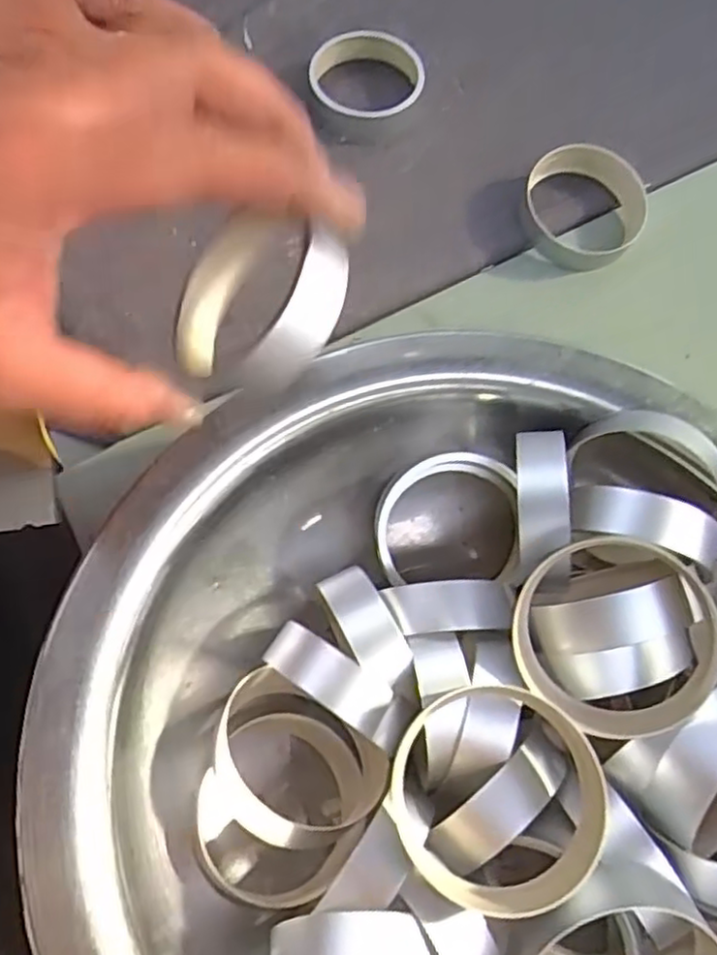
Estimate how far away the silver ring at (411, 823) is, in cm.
22.8
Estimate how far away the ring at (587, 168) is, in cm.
37.8
